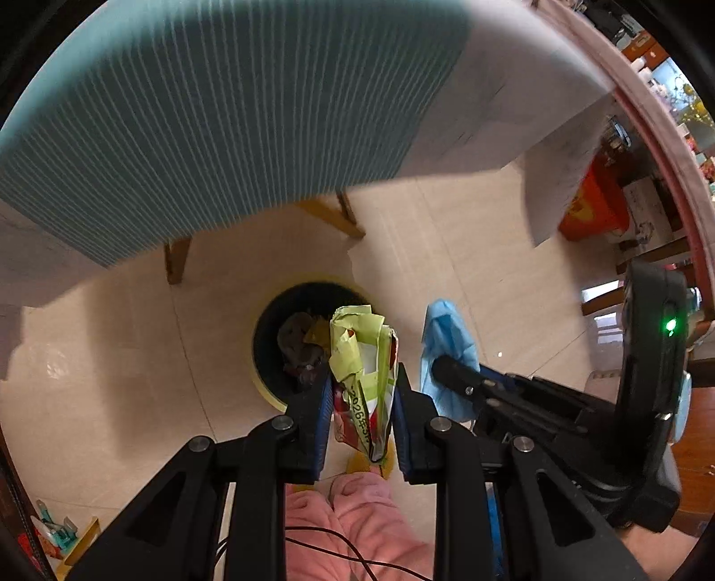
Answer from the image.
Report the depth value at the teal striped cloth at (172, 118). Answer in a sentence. The estimated depth of the teal striped cloth at (172, 118) from the camera is 7.4 centimeters.
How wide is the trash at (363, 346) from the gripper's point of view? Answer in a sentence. The real width of the trash at (363, 346) is roughly 2.1 centimeters.
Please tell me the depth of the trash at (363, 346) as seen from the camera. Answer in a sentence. The depth of the trash at (363, 346) is 9.6 centimeters.
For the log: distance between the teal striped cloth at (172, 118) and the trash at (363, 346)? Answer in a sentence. The actual distance between the teal striped cloth at (172, 118) and the trash at (363, 346) is close to 12.1 centimeters.
